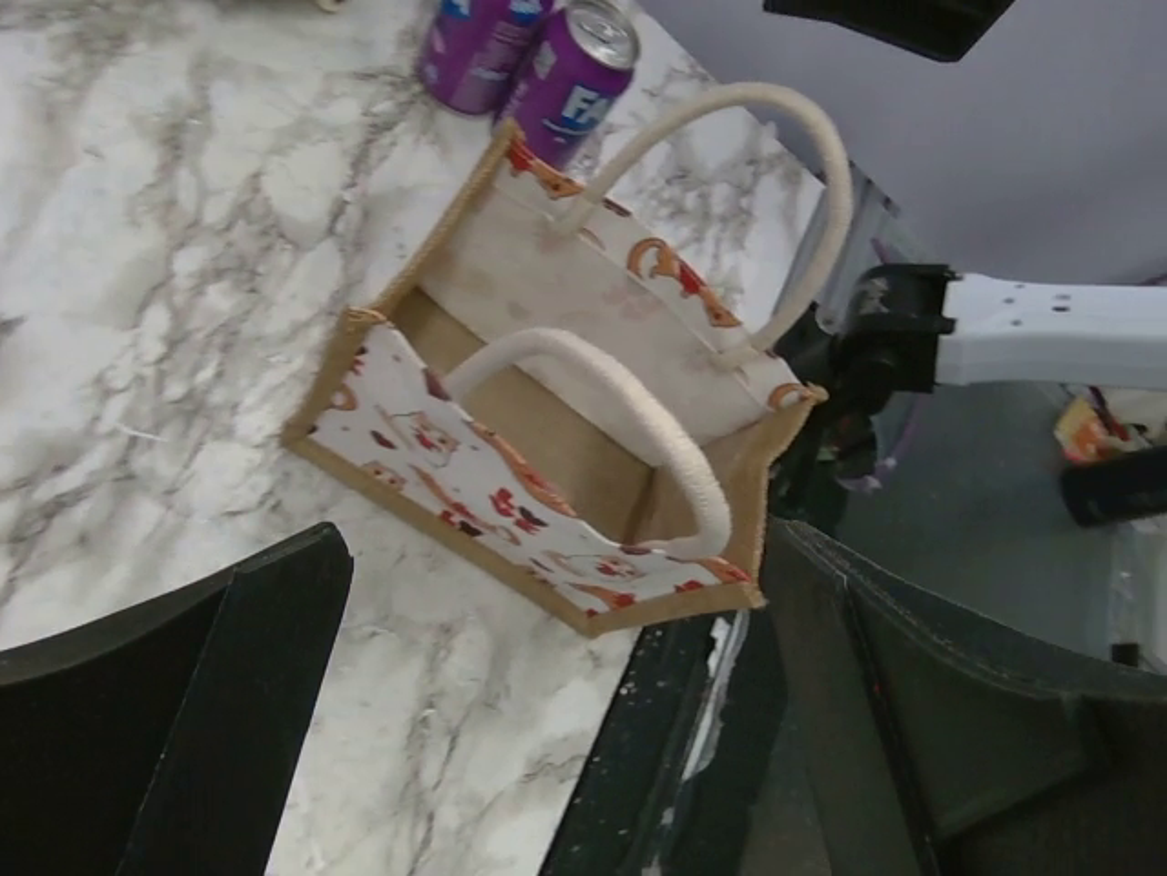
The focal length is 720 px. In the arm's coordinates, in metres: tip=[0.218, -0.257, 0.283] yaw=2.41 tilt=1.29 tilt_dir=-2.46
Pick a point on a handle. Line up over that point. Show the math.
Handle: at (682, 457)
Going straight down, the gripper lands at: (319, 652)
Gap right in the image ≈ 0.051 m
Gap up in the image ≈ 0.034 m
Image right, in the arm's axes = (cos(yaw), sin(yaw)) = (cos(2.41), sin(2.41)) = (-0.744, 0.668)
Image up, in the arm's axes = (-sin(yaw), cos(yaw)) = (-0.668, -0.744)
Move = gap right * image right + gap up * image up = 0.051 * (-0.744, 0.668) + 0.034 * (-0.668, -0.744) = (-0.061, 0.009) m
New position = tip + move = (0.218, -0.257) + (-0.061, 0.009) = (0.157, -0.248) m
Length of the move = sqrt((-0.061)^2 + 0.009^2) = 0.062 m
Lined up to begin with (within 0.02 m)? 0.062 >= 0.02, so no
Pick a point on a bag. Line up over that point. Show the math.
Bag: at (560, 283)
Going straight down, the gripper lands at: (319, 652)
Gap right in the image ≈ 0.087 m
Gap up in the image ≈ 0.191 m
Image right, in the arm's axes = (cos(yaw), sin(yaw)) = (cos(2.41), sin(2.41)) = (-0.744, 0.668)
Image up, in the arm's axes = (-sin(yaw), cos(yaw)) = (-0.668, -0.744)
Move = gap right * image right + gap up * image up = 0.087 * (-0.744, 0.668) + 0.191 * (-0.668, -0.744) = (-0.192, -0.084) m
New position = tip + move = (0.218, -0.257) + (-0.192, -0.084) = (0.026, -0.341) m
Length of the move = sqrt((-0.192)^2 + (-0.084)^2) = 0.210 m
Lined up to begin with (within 0.02 m)? 0.210 >= 0.02, so no
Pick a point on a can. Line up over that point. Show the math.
Can: at (580, 62)
Going straight down, the gripper lands at: (319, 652)
Gap right in the image ≈ 0.088 m
Gap up in the image ≈ 0.339 m
Image right, in the arm's axes = (cos(yaw), sin(yaw)) = (cos(2.41), sin(2.41)) = (-0.744, 0.668)
Image up, in the arm's axes = (-sin(yaw), cos(yaw)) = (-0.668, -0.744)
Move = gap right * image right + gap up * image up = 0.088 * (-0.744, 0.668) + 0.339 * (-0.668, -0.744) = (-0.292, -0.193) m
New position = tip + move = (0.218, -0.257) + (-0.292, -0.193) = (-0.074, -0.450) m
Length of the move = sqrt((-0.292)^2 + (-0.193)^2) = 0.350 m
Lined up to begin with (within 0.02 m)? 0.350 >= 0.02, so no
